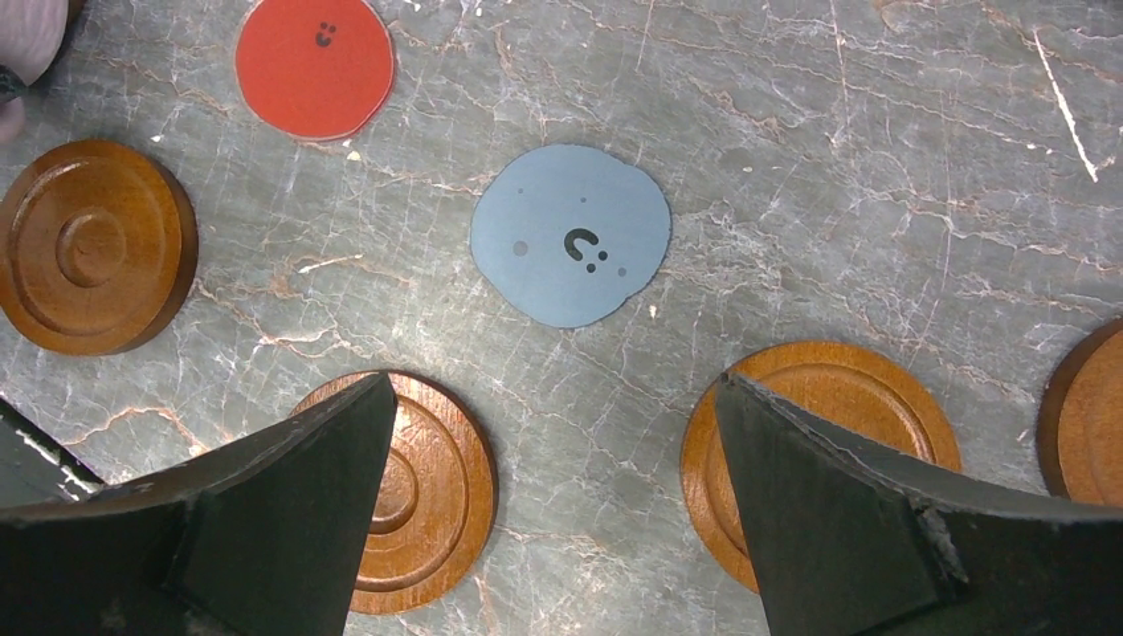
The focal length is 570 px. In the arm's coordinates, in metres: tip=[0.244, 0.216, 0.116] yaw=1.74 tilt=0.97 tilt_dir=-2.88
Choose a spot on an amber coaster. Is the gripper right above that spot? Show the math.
Amber coaster: pixel (99, 237)
Going straight down, the gripper lands at: (587, 374)
Error right in the image ≈ -0.248 m
Error up in the image ≈ 0.068 m
Image right, in the arm's axes = (cos(yaw), sin(yaw)) = (cos(1.74), sin(1.74)) = (-0.168, 0.986)
Image up, in the arm's axes = (-sin(yaw), cos(yaw)) = (-0.986, -0.168)
Move = error right · image right + error up · image up = -0.248 · (-0.168, 0.986) + 0.068 · (-0.986, -0.168) = (-0.025, -0.256) m
Goal = tip + move = (0.244, 0.216) + (-0.025, -0.256) = (0.219, -0.040) m
Length of the move = √((-0.025)² + (-0.256)²) = 0.257 m
Lined up (within 0.02 m)? 0.257 ≥ 0.02, so no
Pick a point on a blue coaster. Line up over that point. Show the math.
Blue coaster: pixel (571, 221)
Going straight down, the gripper lands at: (587, 374)
Error right in the image ≈ -0.007 m
Error up in the image ≈ 0.069 m
Image right, in the arm's axes = (cos(yaw), sin(yaw)) = (cos(1.74), sin(1.74)) = (-0.168, 0.986)
Image up, in the arm's axes = (-sin(yaw), cos(yaw)) = (-0.986, -0.168)
Move = error right · image right + error up · image up = -0.007 · (-0.168, 0.986) + 0.069 · (-0.986, -0.168) = (-0.067, -0.018) m
Goal = tip + move = (0.244, 0.216) + (-0.067, -0.018) = (0.177, 0.198) m
Length of the move = √((-0.067)² + (-0.018)²) = 0.069 m
Already lined up (within 0.02 m)? 0.069 ≥ 0.02, so no
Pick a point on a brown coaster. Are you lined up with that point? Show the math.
Brown coaster: pixel (832, 376)
Going straight down, the gripper lands at: (587, 374)
Error right in the image ≈ 0.101 m
Error up in the image ≈ 0.000 m
Image right, in the arm's axes = (cos(yaw), sin(yaw)) = (cos(1.74), sin(1.74)) = (-0.168, 0.986)
Image up, in the arm's axes = (-sin(yaw), cos(yaw)) = (-0.986, -0.168)
Move = error right · image right + error up · image up = 0.101 · (-0.168, 0.986) + 0.000 · (-0.986, -0.168) = (-0.017, 0.100) m
Goal = tip + move = (0.244, 0.216) + (-0.017, 0.100) = (0.227, 0.316) m
Length of the move = √((-0.017)² + 0.100²) = 0.101 m
Lined up (within 0.02 m)? 0.101 ≥ 0.02, so no
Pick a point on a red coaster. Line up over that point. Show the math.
Red coaster: pixel (314, 58)
Going straight down, the gripper lands at: (587, 374)
Error right in the image ≈ -0.136 m
Error up in the image ≈ 0.155 m
Image right, in the arm's axes = (cos(yaw), sin(yaw)) = (cos(1.74), sin(1.74)) = (-0.168, 0.986)
Image up, in the arm's axes = (-sin(yaw), cos(yaw)) = (-0.986, -0.168)
Move = error right · image right + error up · image up = -0.136 · (-0.168, 0.986) + 0.155 · (-0.986, -0.168) = (-0.130, -0.160) m
Goal = tip + move = (0.244, 0.216) + (-0.130, -0.160) = (0.114, 0.056) m
Length of the move = √((-0.130)² + (-0.160)²) = 0.206 m
Already lined up (within 0.02 m)? 0.206 ≥ 0.02, so no
